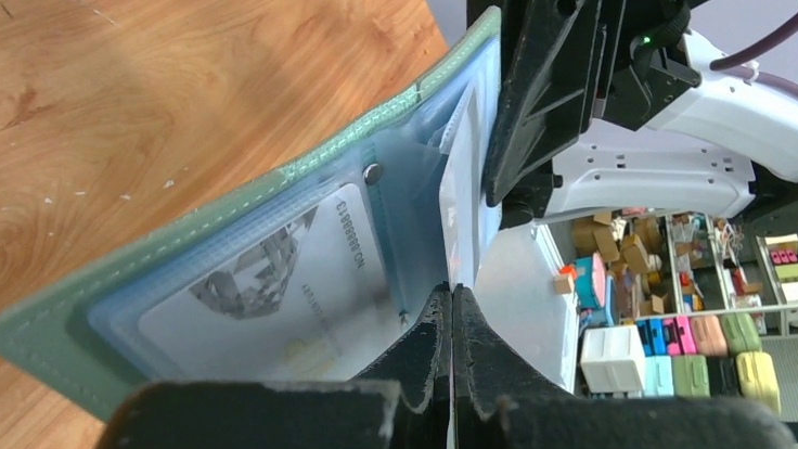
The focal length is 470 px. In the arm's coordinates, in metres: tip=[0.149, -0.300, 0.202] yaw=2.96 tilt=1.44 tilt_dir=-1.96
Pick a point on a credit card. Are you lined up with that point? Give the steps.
Credit card: at (460, 196)
Where the gripper would land, going straight down: (132, 353)
Error right in the picture ≈ -0.015 m (measured in the arm's xy plane; from this camera angle, the point appears right of the landing spot)
Error up in the picture ≈ 0.025 m
Picture right, in the arm's axes = (cos(yaw), sin(yaw)) = (cos(2.96), sin(2.96)) = (-0.984, 0.181)
Picture up, in the arm's axes = (-sin(yaw), cos(yaw)) = (-0.181, -0.984)
Move = error right × picture right + error up × picture up = -0.015 × (-0.984, 0.181) + 0.025 × (-0.181, -0.984) = (0.010, -0.027) m
Goal = tip + move = (0.149, -0.300) + (0.010, -0.027) = (0.159, -0.327) m
Distance to move = √(0.010² + (-0.027)²) = 0.029 m
Lined up (within 0.02 m)? 0.029 ≥ 0.02, so no
